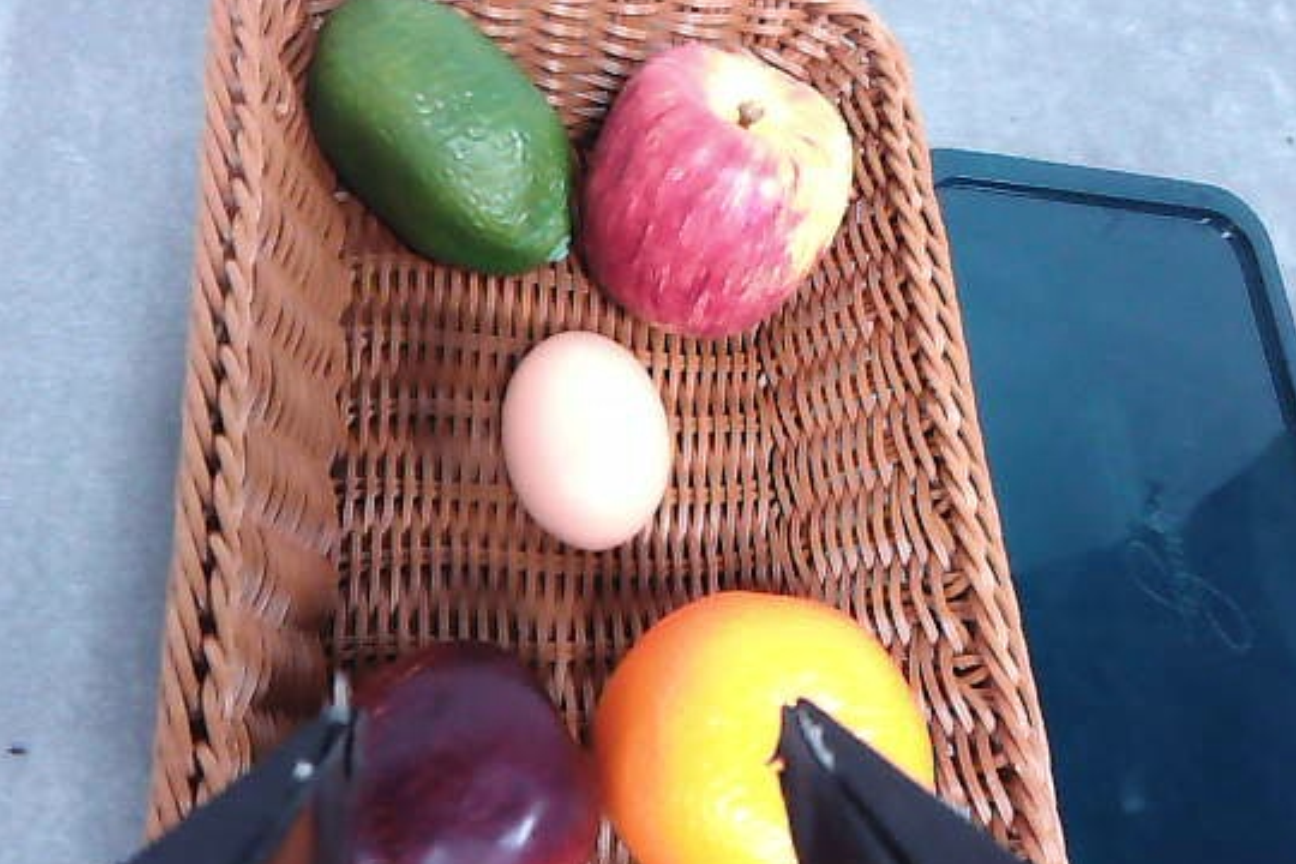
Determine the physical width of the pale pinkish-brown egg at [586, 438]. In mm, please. Probably around 44mm.
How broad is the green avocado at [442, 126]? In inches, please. 2in, roughly.
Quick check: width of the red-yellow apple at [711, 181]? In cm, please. Close to 7cm.
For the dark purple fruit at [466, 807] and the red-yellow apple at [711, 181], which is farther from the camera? The red-yellow apple, it's more distant.
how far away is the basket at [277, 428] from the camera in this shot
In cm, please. It's 26cm away.
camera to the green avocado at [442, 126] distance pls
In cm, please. Its depth is about 28cm.
